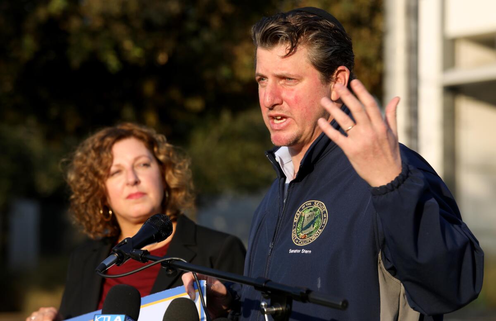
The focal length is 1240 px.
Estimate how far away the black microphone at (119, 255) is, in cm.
474.2
